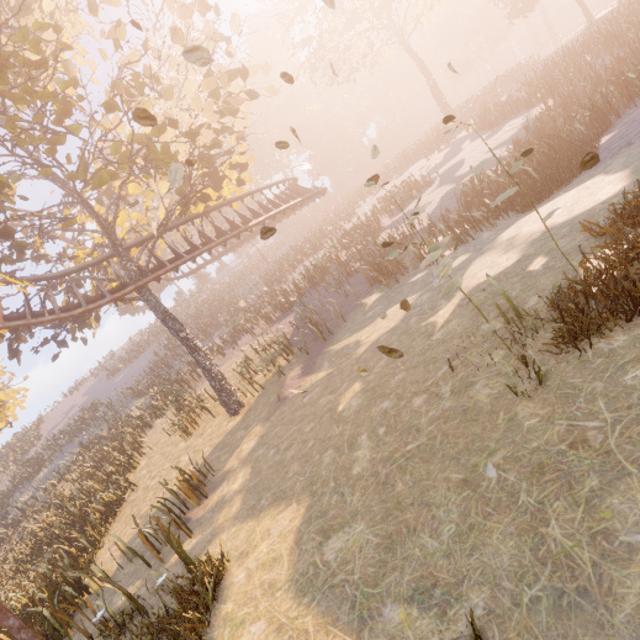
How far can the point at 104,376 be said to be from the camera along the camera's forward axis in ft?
179

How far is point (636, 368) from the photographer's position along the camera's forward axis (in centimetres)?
406

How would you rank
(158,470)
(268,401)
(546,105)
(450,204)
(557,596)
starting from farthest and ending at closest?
(546,105)
(450,204)
(158,470)
(268,401)
(557,596)

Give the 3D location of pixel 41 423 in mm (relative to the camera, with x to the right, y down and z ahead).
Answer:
(-38693, 14433, 52388)

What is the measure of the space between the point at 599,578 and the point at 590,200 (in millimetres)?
8695

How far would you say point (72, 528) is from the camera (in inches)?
669

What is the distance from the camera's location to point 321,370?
13.6 meters

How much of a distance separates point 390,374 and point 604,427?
16.2 ft

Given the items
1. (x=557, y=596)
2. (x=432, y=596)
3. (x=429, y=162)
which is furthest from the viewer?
(x=429, y=162)

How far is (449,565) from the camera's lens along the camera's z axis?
12.2ft

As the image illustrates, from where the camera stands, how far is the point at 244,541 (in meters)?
6.69

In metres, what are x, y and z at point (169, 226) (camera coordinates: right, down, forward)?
(-6.84, -4.18, 17.80)

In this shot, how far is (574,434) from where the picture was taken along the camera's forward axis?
3.94 meters

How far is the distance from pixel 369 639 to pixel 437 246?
4.94 m

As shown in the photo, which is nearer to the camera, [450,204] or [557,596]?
[557,596]

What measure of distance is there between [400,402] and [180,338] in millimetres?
11434

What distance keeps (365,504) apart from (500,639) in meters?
2.46

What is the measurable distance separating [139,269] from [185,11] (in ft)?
29.9

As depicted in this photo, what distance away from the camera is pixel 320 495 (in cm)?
633

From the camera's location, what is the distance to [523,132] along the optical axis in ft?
74.3

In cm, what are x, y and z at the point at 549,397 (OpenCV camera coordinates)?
(260, 90, 457)

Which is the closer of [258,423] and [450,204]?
[258,423]

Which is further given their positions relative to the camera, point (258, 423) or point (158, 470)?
point (158, 470)
